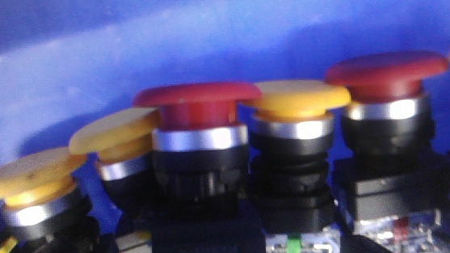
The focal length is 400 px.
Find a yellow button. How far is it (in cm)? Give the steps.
Location: (288, 101)
Opposite edges: (250, 101), (349, 101)
Apparent size = 349 − 250 = 99 px
Physical size ≈ 3.1 cm
Depth = focal length × physical size ÷ apparent size = 400 × 3.1 ÷ 99 = 12.5 cm
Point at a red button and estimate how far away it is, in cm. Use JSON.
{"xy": [389, 77], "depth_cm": 12.3}
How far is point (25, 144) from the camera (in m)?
0.154
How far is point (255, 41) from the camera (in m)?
0.149
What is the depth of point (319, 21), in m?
0.149
